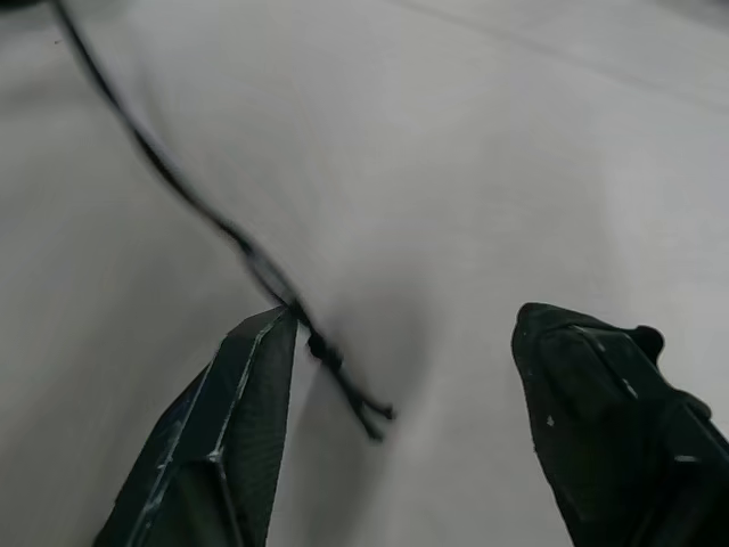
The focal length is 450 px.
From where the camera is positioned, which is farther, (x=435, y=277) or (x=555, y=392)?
(x=435, y=277)

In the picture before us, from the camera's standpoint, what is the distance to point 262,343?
7.4 centimetres

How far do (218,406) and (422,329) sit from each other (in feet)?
0.27

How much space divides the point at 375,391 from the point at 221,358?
0.194 feet

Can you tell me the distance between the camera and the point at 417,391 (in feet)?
0.40

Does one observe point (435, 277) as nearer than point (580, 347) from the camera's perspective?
No

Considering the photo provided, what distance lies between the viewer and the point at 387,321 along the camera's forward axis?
0.13 meters

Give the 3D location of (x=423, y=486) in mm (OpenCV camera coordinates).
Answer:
(15, 51, 108)

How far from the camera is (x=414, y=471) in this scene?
0.361 feet

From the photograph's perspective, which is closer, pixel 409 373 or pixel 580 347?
pixel 580 347

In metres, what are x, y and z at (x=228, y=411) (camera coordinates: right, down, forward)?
(-0.018, 0.019, 0.061)

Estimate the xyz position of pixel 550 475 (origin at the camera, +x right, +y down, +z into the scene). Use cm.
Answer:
(3.4, 3.6, 7.9)

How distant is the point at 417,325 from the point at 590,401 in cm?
7.0

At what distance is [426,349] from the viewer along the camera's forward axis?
13.0cm

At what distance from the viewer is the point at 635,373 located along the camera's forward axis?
6.5 cm

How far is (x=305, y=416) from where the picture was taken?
0.11 m

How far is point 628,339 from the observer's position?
72 millimetres

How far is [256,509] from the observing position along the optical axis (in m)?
0.07

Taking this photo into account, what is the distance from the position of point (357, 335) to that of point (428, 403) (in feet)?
0.09
